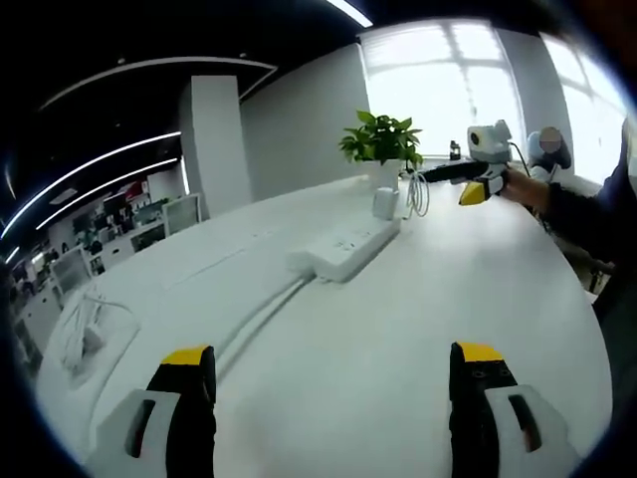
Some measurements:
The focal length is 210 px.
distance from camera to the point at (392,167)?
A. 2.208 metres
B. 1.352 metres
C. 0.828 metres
C
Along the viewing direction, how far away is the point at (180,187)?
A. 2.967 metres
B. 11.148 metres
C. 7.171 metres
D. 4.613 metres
D
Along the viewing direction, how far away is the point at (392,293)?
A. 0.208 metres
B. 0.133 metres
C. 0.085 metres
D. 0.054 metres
A
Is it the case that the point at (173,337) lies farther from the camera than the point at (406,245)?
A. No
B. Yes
A
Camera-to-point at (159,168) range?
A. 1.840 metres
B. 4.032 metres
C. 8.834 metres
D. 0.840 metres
B
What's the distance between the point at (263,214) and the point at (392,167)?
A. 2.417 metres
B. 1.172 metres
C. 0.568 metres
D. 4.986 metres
C
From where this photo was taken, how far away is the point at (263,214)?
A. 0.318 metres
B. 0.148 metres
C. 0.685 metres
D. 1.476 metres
C
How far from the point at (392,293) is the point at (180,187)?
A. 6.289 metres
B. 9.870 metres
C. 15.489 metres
A
